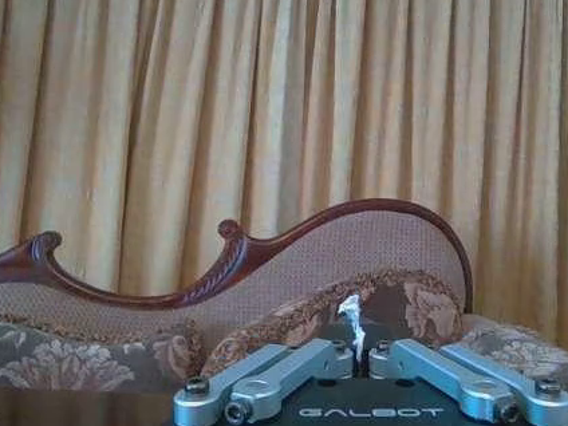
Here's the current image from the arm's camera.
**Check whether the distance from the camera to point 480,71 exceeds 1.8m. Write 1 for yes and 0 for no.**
1

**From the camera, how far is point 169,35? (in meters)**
2.22m

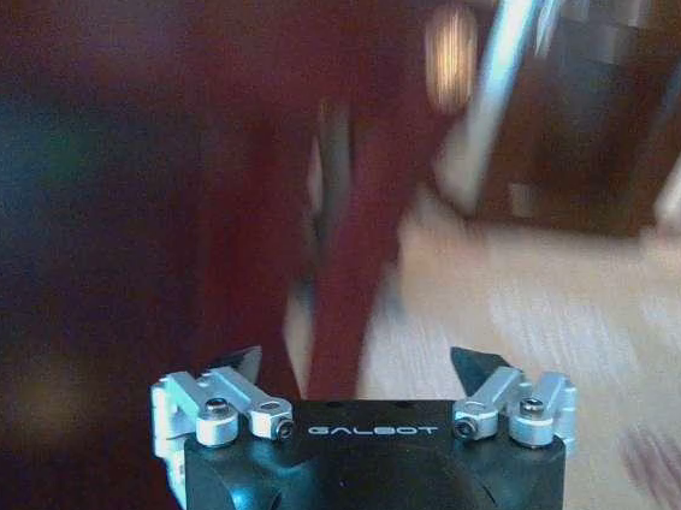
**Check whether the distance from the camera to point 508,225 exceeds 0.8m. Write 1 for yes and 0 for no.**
1

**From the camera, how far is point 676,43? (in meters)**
1.68m

